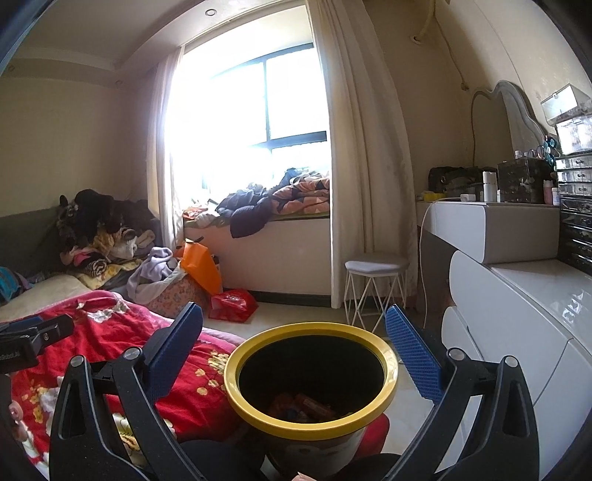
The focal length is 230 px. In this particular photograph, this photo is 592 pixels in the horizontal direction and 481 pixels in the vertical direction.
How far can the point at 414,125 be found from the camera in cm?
115.6

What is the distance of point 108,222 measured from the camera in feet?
4.437

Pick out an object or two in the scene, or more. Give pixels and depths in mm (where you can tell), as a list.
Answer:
- white stool [374, 292]
- red blanket [93, 333]
- white dresser [518, 296]
- yellow-rimmed trash bin [311, 426]: 192 mm

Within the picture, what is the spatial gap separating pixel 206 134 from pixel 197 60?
1024 millimetres

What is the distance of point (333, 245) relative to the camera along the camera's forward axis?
1.268 metres

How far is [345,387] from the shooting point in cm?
38.3

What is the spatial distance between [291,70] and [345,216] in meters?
1.983

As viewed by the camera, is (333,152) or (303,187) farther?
(303,187)

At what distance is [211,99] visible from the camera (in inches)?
94.23

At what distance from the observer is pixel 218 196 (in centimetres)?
228.9

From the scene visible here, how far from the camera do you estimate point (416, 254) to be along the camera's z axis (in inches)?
49.09

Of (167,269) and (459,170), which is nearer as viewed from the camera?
(459,170)

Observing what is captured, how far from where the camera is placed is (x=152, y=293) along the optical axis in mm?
1334

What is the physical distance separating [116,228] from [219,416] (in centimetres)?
181.6

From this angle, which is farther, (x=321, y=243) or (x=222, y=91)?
(x=222, y=91)

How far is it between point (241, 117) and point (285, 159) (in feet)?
2.620

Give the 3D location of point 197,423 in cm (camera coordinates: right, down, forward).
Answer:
(-13.6, 25.3, 22.1)

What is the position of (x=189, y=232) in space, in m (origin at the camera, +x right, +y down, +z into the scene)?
(-0.968, -0.097, 1.929)
